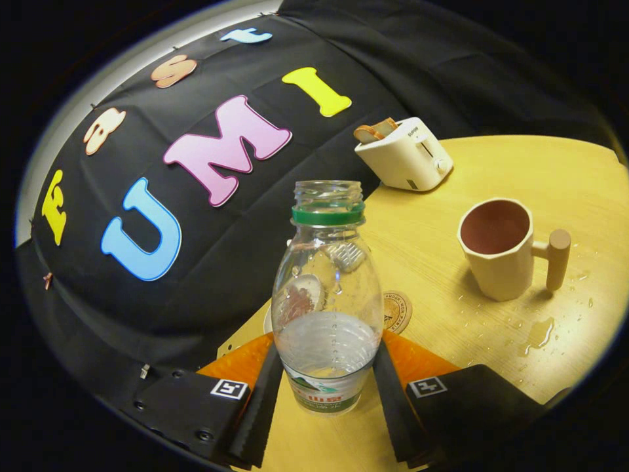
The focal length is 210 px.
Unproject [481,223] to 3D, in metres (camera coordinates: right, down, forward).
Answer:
(0.168, -0.016, 0.169)

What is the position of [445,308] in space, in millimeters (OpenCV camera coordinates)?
(157, 99, 209)

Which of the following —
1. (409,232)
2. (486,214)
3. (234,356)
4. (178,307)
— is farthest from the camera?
(178,307)

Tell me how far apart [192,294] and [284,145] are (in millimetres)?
611

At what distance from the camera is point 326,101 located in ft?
2.06

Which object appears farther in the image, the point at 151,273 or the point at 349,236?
the point at 151,273

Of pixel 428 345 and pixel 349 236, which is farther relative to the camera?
pixel 428 345

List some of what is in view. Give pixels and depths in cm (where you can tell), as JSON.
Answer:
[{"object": "small puddle", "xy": [538, 334]}, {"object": "round coaster", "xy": [396, 312], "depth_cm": 25.8}, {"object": "wooden table", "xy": [561, 177]}, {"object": "cream cup", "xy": [498, 252]}, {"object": "cream toaster", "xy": [407, 156], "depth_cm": 35.6}]

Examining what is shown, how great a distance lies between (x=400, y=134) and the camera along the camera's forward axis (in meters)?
0.35

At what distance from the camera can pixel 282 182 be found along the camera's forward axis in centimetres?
61.3

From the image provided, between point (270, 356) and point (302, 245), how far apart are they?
0.07m

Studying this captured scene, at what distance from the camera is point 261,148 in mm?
582

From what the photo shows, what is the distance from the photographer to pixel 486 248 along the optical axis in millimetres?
177

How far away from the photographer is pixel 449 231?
0.996ft

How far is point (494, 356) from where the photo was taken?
0.12 meters

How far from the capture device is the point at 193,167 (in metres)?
0.54

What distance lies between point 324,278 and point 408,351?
7.1cm

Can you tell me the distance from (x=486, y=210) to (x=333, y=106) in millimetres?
702
